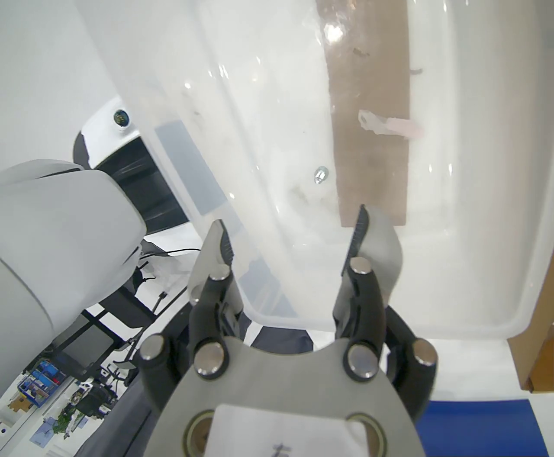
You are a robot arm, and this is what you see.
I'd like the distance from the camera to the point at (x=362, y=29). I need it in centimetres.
13.4
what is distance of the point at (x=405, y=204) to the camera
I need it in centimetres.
18.8
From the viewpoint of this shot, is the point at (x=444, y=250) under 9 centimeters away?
no
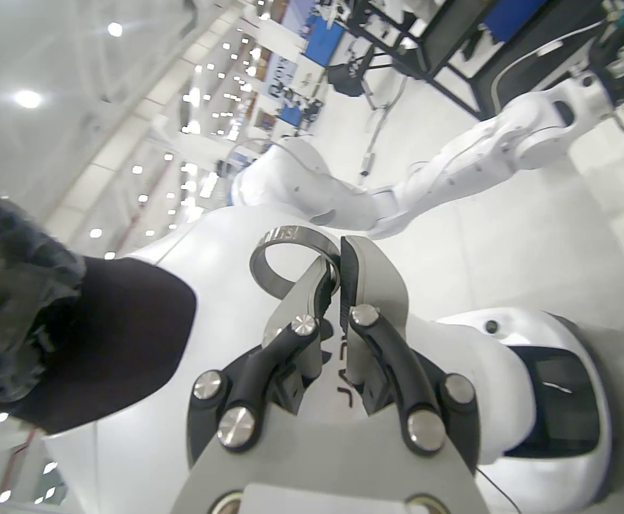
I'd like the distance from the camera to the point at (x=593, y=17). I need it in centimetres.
61.6
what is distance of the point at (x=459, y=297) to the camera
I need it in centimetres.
116.4
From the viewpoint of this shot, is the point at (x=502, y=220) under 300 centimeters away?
yes
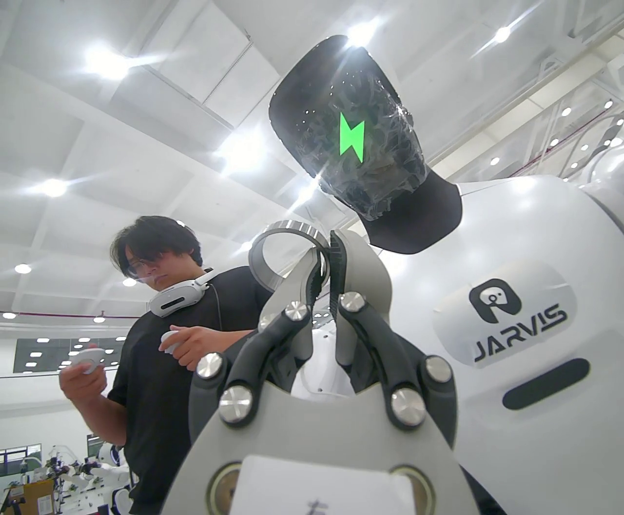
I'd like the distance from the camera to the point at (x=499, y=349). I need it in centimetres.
18.2
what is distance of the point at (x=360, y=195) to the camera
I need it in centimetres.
30.4
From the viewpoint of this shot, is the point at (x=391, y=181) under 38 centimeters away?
yes
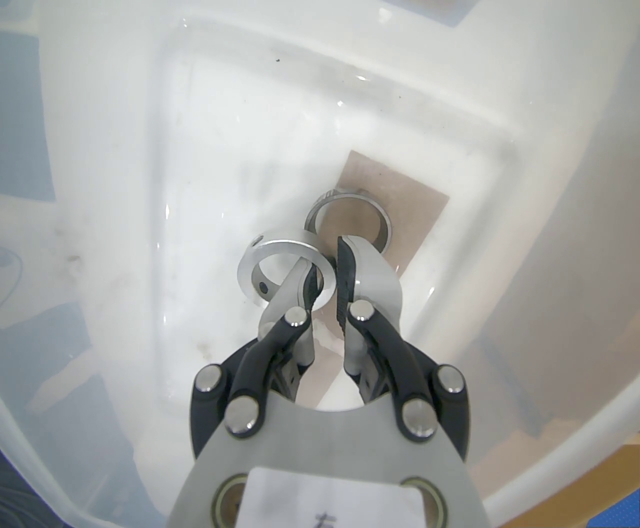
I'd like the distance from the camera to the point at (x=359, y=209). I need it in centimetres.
12.9
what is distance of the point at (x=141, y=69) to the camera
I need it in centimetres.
10.0
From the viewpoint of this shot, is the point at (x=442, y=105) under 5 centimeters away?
no
